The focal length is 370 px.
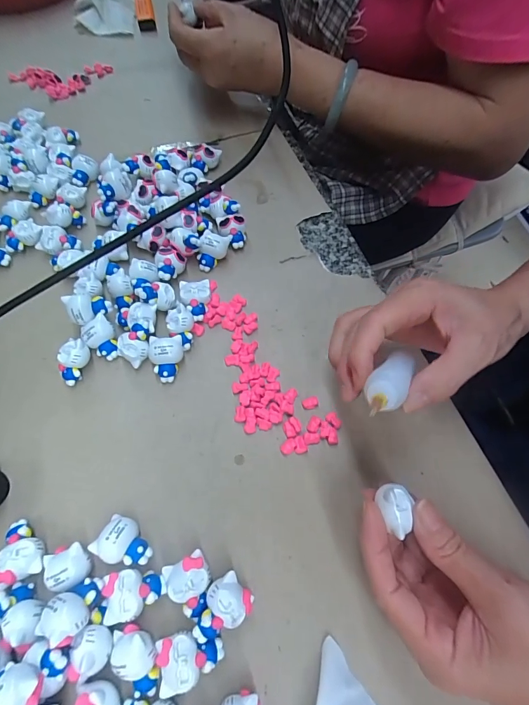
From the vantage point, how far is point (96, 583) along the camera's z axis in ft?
0.734

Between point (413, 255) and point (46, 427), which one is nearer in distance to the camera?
point (46, 427)

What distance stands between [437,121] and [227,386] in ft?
1.046

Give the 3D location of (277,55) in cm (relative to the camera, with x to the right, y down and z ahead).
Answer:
(1.3, -29.1, 35.7)

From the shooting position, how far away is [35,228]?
13.29 inches

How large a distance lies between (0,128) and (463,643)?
56.8 centimetres

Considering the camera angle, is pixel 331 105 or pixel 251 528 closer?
pixel 251 528

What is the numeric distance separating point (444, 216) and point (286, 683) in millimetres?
564

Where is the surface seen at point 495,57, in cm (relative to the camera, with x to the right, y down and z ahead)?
(19.5, -24.9, 30.5)

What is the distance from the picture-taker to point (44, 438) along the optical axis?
10.84 inches

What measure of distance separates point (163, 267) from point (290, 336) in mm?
122

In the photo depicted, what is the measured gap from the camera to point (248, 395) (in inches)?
11.14

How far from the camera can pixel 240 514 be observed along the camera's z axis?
0.835ft

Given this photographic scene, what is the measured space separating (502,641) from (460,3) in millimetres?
427

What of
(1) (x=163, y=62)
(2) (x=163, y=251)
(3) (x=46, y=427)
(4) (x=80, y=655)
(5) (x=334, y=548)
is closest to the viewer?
(4) (x=80, y=655)

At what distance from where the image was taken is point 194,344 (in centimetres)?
30.7

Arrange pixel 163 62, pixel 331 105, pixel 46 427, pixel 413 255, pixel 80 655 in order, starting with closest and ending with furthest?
pixel 80 655 → pixel 46 427 → pixel 331 105 → pixel 163 62 → pixel 413 255

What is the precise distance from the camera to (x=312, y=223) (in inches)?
14.19

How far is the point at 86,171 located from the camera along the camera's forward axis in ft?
1.227

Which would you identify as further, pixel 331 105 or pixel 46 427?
pixel 331 105

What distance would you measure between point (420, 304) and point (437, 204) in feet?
1.173

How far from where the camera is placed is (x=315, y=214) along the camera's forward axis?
0.365m

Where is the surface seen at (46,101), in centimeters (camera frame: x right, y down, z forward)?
(-25.9, -29.9, 43.7)
